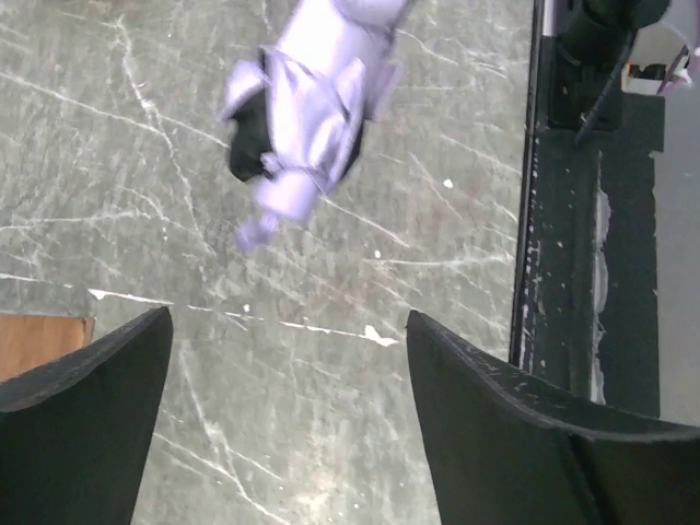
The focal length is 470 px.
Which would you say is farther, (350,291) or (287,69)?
(350,291)

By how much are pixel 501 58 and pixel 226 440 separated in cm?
50.3

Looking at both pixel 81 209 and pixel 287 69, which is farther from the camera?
pixel 81 209

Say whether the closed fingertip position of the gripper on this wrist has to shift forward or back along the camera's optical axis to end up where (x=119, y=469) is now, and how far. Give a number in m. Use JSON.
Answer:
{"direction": "back", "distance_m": 0.046}

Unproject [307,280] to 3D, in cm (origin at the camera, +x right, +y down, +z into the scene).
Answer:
(-4.4, 1.8, 47.8)

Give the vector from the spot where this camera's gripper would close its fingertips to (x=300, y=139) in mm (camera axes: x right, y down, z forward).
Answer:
(-1, -67, 40)

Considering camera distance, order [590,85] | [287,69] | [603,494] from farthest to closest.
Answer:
[590,85], [287,69], [603,494]

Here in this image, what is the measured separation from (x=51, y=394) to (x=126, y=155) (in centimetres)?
51.8

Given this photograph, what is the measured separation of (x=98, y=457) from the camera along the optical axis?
91mm

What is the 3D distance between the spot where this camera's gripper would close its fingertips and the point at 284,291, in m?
0.33

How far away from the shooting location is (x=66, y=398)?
79mm

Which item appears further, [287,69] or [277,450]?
[277,450]

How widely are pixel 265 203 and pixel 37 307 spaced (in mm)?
403

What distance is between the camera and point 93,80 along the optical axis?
0.56m

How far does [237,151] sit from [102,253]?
0.37 m

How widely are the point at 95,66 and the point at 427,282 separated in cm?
48.6

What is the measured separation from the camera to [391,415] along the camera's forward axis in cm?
43.8

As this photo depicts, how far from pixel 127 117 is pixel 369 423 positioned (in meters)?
0.44

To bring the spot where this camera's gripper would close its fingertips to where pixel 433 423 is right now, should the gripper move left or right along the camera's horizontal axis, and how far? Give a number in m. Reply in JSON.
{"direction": "right", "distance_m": 0.040}

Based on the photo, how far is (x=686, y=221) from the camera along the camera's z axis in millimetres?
480

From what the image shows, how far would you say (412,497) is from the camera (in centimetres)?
41.8

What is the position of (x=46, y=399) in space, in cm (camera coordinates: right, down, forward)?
(-5.1, 2.3, 7.4)

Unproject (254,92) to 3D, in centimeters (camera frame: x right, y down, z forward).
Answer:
(-4.0, -7.0, 19.1)

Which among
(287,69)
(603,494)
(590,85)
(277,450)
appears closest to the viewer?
(603,494)

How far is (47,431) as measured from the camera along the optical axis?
7.3cm

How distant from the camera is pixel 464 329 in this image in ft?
1.51

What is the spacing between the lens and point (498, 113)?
1.730 feet
